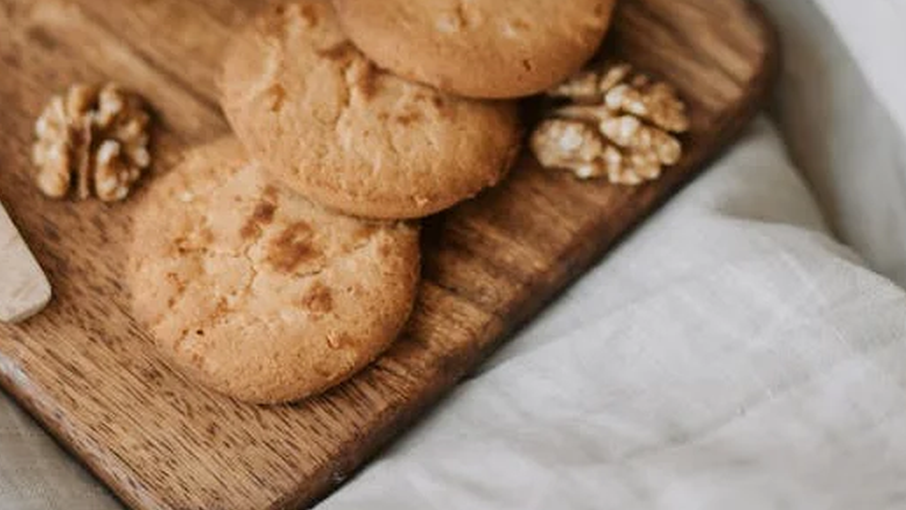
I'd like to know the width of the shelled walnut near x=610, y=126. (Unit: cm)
It's about 2.5 centimeters across.
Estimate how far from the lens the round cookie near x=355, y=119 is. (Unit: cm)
About 54.0 centimeters.
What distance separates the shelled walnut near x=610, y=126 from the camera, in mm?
555 millimeters.
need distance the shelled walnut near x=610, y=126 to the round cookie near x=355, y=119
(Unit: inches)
Looks like 2.2 inches.
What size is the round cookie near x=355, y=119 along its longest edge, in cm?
close to 6.1 centimeters
